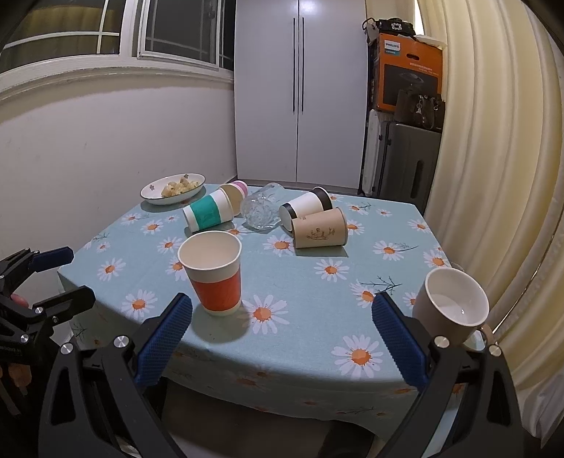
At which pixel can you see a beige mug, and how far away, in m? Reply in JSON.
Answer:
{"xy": [451, 307], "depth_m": 0.232}

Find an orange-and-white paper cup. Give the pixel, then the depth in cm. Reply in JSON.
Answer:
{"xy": [215, 273], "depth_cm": 21.6}

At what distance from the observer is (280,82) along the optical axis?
54.66 inches

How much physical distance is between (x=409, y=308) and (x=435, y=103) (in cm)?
121.3

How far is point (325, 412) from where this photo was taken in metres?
0.27

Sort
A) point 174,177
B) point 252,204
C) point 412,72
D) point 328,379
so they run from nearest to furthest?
point 328,379 → point 252,204 → point 174,177 → point 412,72

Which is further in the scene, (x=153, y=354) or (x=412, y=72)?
(x=412, y=72)

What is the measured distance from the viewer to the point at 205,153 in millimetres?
1351

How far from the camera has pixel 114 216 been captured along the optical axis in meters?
0.72

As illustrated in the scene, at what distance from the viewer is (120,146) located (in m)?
0.68

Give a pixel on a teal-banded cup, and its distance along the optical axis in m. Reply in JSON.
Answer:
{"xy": [208, 212], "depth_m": 0.420}

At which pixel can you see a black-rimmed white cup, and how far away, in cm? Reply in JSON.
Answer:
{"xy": [306, 206], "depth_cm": 42.2}

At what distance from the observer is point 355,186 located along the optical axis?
5.520ft

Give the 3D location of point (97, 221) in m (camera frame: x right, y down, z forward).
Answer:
(-0.695, -0.035, 0.631)

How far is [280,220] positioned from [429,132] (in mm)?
1026

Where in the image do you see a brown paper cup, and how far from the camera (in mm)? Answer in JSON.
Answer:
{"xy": [320, 229], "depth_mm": 363}

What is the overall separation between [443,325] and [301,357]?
0.523 ft

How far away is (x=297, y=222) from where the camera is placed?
37.2 centimetres

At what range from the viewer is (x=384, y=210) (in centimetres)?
53.3

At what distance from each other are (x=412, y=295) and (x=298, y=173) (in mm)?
1539

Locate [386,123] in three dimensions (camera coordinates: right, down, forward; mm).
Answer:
(602, -608, 1087)

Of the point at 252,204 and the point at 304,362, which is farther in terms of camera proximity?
the point at 252,204

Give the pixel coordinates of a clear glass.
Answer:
(259, 209)
